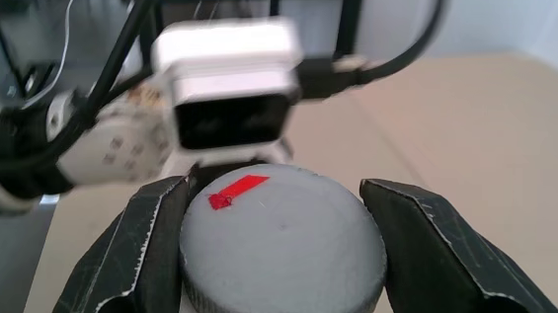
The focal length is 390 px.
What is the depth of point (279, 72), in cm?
13.4
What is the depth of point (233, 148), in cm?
16.1
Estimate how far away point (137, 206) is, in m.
0.078
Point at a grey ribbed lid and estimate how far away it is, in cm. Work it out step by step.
Location: (284, 266)
Endpoints: (182, 260), (385, 260)
Size in pixels = 385 - 182 = 203 px
Actual size ≈ 4.3 cm
Depth = focal length · actual size / size in pixels = 390 · 4.3 / 203 = 8.3 cm
